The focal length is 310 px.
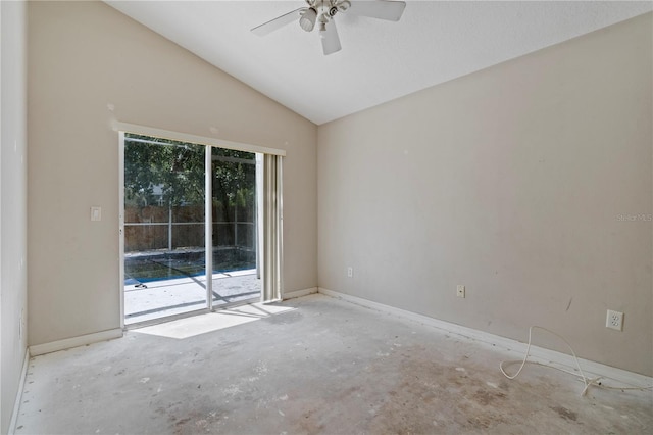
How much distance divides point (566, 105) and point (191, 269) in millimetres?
3941

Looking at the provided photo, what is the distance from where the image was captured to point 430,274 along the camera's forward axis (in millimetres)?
3305

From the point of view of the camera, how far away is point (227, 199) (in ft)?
12.7

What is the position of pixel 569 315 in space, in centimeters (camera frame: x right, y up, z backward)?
(186, -75, -241)

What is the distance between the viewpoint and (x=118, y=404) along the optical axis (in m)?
1.92

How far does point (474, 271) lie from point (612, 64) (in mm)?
1849

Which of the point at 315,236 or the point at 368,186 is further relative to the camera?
the point at 315,236

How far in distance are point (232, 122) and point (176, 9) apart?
3.97ft

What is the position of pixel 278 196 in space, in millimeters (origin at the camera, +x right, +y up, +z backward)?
(-655, 283, -4258)

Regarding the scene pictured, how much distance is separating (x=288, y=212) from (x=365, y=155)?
130 centimetres

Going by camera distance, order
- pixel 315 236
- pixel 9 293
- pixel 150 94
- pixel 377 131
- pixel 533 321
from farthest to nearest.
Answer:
1. pixel 315 236
2. pixel 377 131
3. pixel 150 94
4. pixel 533 321
5. pixel 9 293

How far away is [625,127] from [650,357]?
61.3 inches

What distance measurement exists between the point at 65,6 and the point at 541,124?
4126 millimetres

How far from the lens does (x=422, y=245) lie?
11.0ft

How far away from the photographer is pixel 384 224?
3.76m

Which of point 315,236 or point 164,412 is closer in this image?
point 164,412

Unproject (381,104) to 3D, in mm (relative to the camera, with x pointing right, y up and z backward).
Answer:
(651, 1346, -3758)

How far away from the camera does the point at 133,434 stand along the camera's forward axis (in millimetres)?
1663

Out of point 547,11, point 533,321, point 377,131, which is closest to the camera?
point 547,11

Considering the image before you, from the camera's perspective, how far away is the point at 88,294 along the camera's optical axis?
2.85 m

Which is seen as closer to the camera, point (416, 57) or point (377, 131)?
point (416, 57)

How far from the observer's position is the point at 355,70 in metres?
3.18

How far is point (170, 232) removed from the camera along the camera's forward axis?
3.47 m
